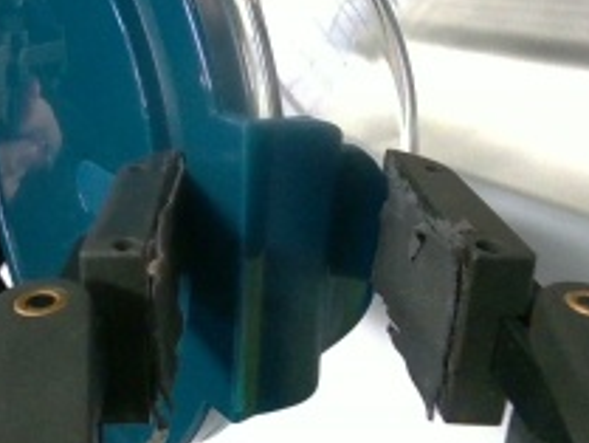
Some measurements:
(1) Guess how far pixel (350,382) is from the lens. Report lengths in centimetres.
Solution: 31.7 cm
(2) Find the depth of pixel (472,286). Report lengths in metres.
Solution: 0.076 m
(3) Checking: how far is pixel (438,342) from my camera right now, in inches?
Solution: 3.2 in
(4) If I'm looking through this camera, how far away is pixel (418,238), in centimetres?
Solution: 8.8 cm
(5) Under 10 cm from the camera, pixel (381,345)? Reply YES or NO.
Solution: NO
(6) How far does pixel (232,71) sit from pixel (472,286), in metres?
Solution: 0.047 m
